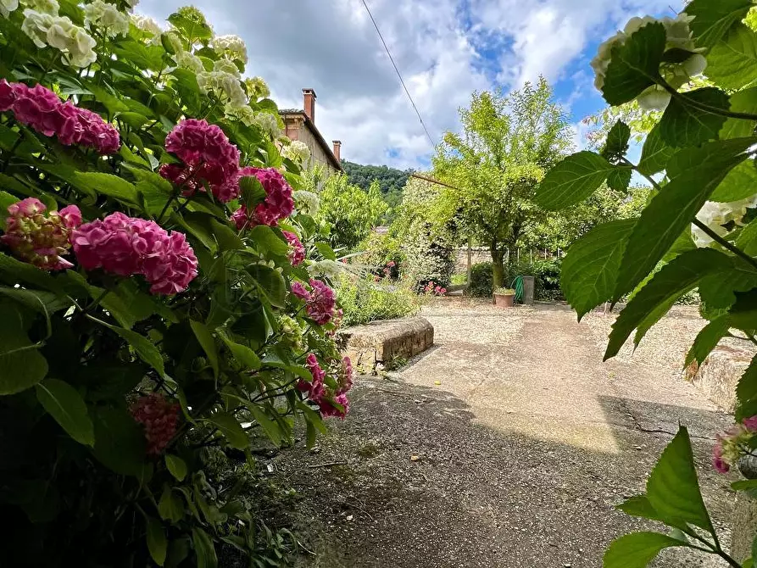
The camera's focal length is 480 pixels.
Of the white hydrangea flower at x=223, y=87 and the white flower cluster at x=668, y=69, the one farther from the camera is the white hydrangea flower.
